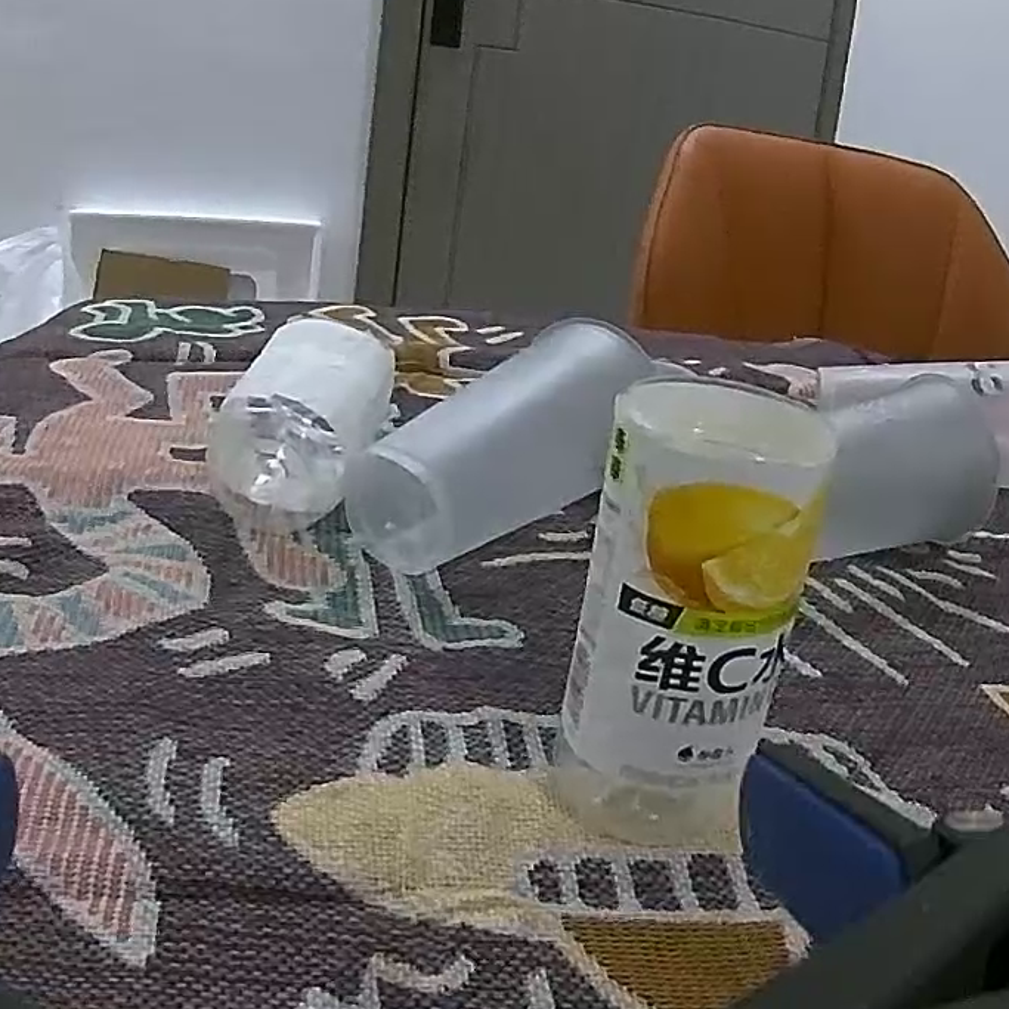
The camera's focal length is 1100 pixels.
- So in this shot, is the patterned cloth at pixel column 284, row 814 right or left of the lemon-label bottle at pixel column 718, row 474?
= left
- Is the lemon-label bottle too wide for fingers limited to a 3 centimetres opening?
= Yep.
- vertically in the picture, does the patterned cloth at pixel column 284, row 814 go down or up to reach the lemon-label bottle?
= up
